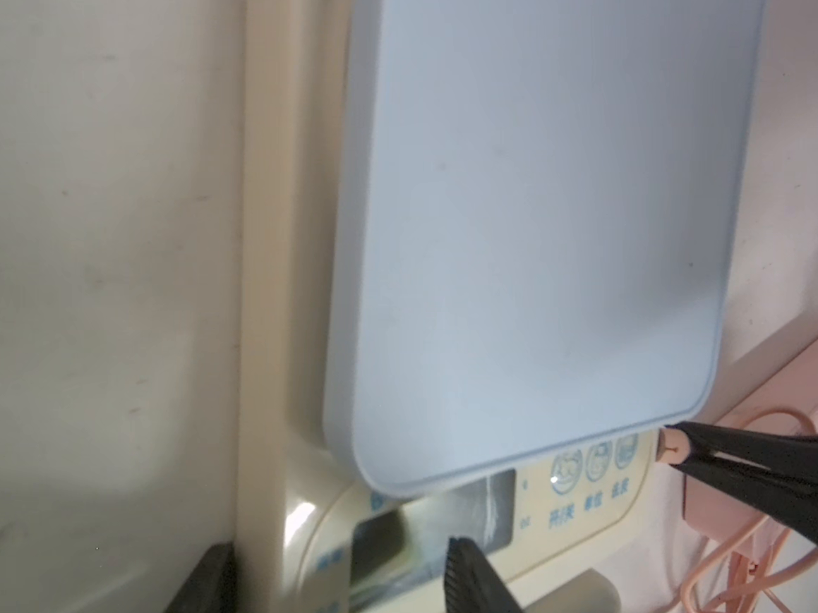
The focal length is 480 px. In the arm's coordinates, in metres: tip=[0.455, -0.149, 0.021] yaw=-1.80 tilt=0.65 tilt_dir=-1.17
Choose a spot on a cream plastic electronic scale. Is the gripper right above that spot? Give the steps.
Cream plastic electronic scale: at (503, 41)
Going straight down, the gripper lands at: (347, 564)
Offset right in the picture ≈ 0.018 m
Offset up in the picture ≈ 0.091 m
Picture right, in the arm's axes = (cos(yaw), sin(yaw)) = (cos(-1.80), sin(-1.80)) = (-0.227, -0.974)
Picture up, in the arm's axes = (-sin(yaw), cos(yaw)) = (0.974, -0.227)
Move = offset right * picture right + offset up * picture up = 0.018 * (-0.227, -0.974) + 0.091 * (0.974, -0.227) = (0.085, -0.038) m
New position = tip + move = (0.455, -0.149) + (0.085, -0.038) = (0.540, -0.187) m
Length of the move = sqrt(0.085^2 + (-0.038)^2) = 0.093 m
Lined up (within 0.02 m)? 0.093 >= 0.02, so no
